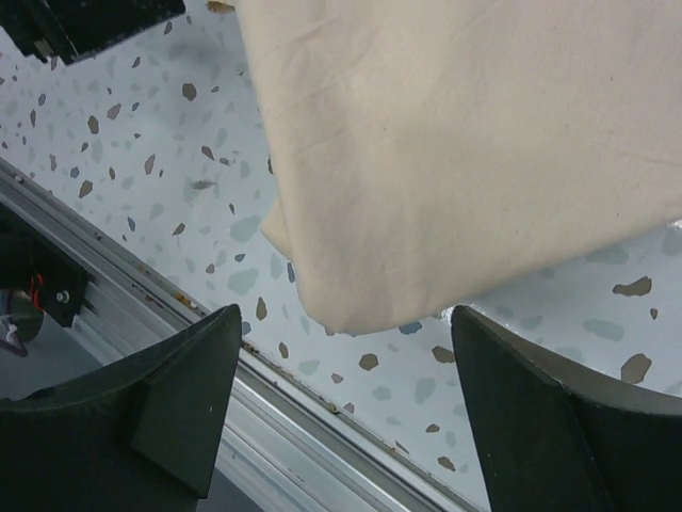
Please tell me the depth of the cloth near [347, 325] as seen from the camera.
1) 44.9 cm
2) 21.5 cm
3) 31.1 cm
2

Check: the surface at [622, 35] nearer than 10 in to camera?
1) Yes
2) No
1

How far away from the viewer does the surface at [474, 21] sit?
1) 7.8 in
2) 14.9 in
1

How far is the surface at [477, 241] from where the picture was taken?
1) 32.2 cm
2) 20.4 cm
2

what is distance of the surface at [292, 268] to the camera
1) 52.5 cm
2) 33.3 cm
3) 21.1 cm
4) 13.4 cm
2

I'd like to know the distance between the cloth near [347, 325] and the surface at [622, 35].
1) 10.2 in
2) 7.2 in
2

